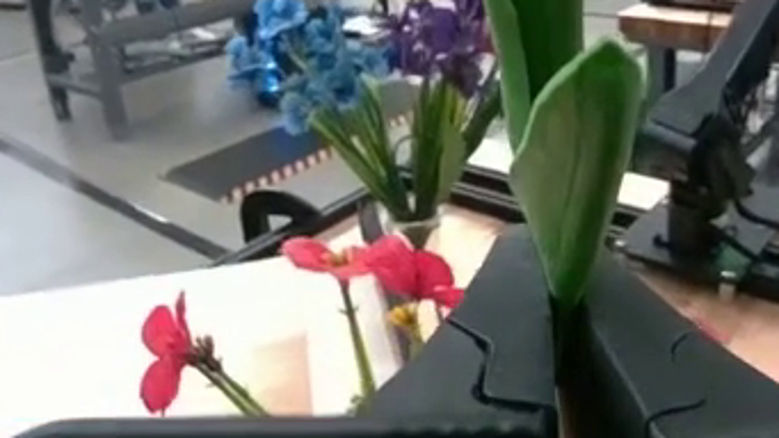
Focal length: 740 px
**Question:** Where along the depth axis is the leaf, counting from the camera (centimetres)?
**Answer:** 8.5

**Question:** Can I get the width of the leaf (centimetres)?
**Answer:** 1.3

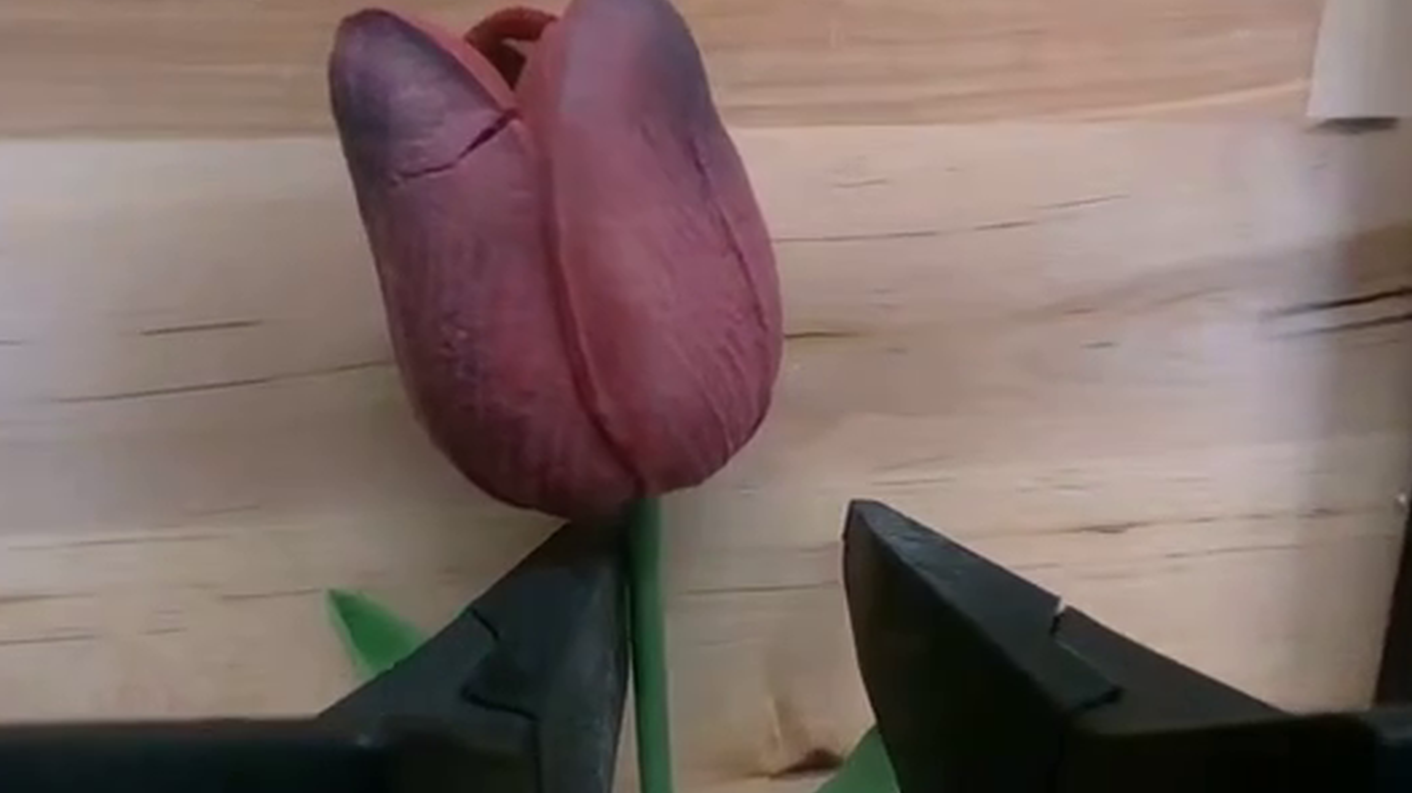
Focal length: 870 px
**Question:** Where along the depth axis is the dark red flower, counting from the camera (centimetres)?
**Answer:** 7.4

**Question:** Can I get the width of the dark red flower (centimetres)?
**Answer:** 3.5

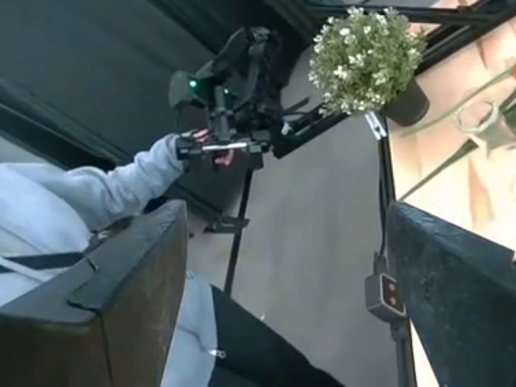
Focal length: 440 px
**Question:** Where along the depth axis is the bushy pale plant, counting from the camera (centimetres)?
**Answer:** 64.4

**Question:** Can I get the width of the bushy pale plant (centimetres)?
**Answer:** 16.4

